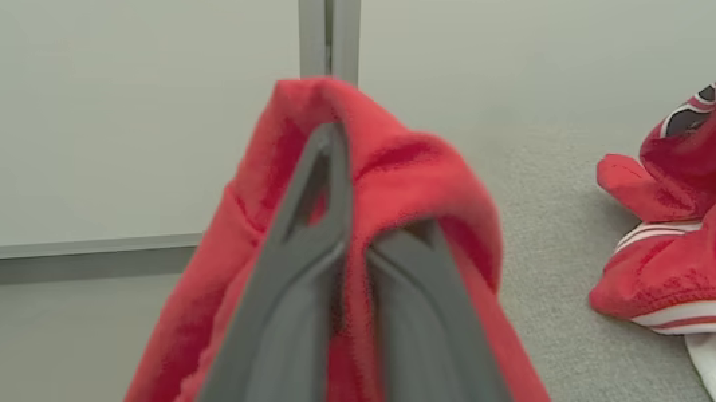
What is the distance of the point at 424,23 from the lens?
830mm

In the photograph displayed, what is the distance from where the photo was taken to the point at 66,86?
802 mm

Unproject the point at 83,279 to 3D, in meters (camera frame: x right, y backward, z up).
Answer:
(-0.398, -0.966, -0.113)

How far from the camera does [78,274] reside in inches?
38.43

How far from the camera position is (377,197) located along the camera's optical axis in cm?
9.2

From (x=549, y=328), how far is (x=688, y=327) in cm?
7.2

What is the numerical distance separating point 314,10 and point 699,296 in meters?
0.587

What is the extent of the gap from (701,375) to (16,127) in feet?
2.587

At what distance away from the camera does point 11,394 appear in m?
0.792

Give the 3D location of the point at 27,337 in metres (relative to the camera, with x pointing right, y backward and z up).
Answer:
(-0.428, -0.868, -0.175)

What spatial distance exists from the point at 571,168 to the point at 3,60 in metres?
0.668

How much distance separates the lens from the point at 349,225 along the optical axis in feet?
0.290

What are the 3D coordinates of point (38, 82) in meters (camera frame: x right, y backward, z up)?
(-0.401, -0.794, 0.146)

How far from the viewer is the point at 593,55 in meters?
0.887

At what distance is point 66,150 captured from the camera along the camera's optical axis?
0.845 m

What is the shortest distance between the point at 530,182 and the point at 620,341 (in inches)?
6.62

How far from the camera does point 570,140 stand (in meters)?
0.584

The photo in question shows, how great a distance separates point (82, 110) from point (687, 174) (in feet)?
2.289
